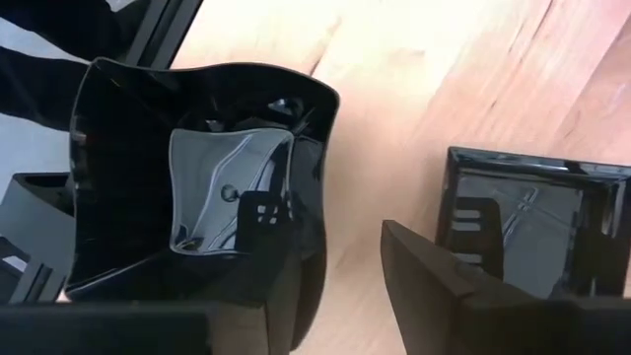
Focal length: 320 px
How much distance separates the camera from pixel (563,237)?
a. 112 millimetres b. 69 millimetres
a
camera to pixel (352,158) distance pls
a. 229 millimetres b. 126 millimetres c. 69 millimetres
b
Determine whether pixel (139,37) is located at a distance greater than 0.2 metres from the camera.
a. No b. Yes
a
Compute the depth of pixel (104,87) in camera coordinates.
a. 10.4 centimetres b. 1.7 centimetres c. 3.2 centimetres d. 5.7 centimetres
a
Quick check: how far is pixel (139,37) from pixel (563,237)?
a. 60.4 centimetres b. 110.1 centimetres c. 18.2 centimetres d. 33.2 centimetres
c
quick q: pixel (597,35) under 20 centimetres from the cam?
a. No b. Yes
b
